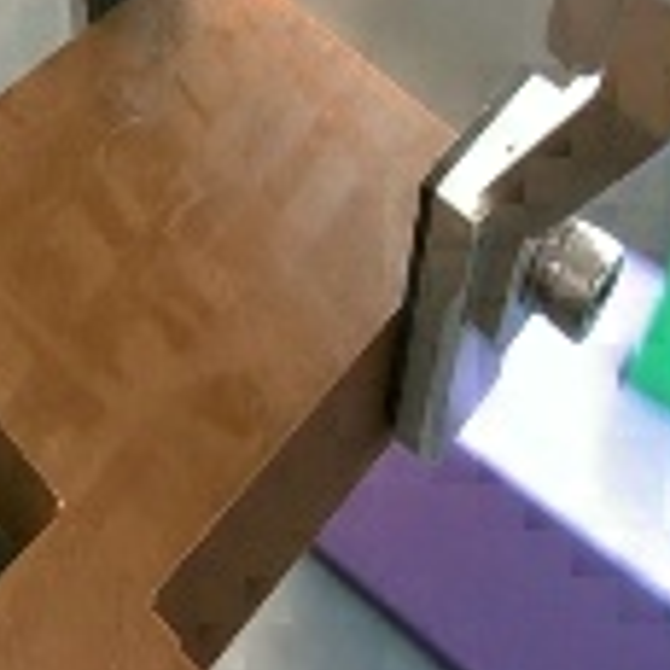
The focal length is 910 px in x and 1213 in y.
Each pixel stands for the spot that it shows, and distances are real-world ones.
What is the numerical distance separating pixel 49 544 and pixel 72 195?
1.70 inches

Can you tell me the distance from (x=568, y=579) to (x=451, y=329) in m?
0.152

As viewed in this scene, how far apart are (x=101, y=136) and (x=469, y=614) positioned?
177mm

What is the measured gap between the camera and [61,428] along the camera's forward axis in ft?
0.357

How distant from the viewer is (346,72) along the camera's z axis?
14.8cm

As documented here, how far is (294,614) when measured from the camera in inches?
10.74

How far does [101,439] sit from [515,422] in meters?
0.194

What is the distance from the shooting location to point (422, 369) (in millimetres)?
127

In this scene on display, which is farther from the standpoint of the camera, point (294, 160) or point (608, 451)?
point (608, 451)

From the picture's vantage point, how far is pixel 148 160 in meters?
0.133

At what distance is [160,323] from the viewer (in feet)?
0.389

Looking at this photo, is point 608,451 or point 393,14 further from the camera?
point 393,14

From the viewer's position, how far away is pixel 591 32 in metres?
0.108

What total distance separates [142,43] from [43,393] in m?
0.054

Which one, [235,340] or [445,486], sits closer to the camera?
[235,340]

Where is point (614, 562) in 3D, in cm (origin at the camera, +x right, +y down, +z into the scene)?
(7.4, 4.6, 24.9)

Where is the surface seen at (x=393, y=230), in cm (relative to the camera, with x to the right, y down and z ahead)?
(0.8, -1.1, 13.2)

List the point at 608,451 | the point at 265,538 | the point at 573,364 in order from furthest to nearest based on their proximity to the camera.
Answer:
the point at 573,364, the point at 608,451, the point at 265,538

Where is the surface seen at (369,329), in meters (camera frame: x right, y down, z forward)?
(0.004, 0.000, 0.123)

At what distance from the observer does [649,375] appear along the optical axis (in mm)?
336

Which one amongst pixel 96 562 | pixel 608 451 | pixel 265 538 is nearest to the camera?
pixel 96 562

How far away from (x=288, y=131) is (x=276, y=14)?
0.86 inches

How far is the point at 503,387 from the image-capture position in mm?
299
